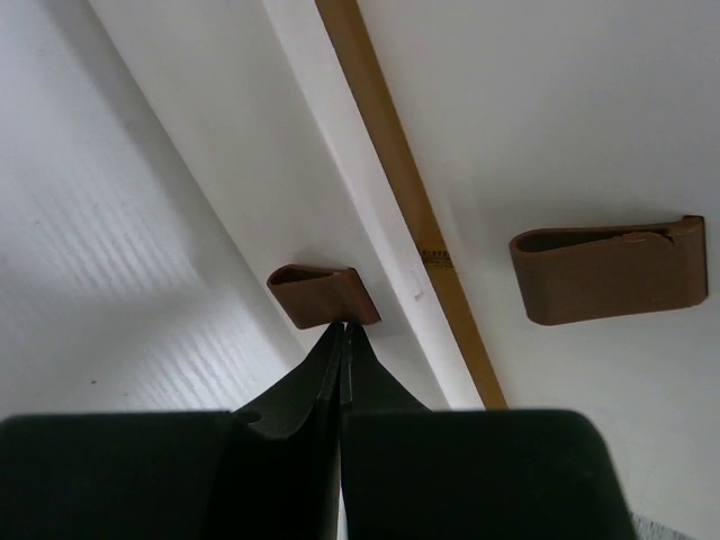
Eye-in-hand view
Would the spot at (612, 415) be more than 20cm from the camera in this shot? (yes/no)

No

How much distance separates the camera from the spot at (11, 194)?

12.4cm

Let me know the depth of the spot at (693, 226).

8.3cm

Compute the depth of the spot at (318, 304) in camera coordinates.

14.2cm

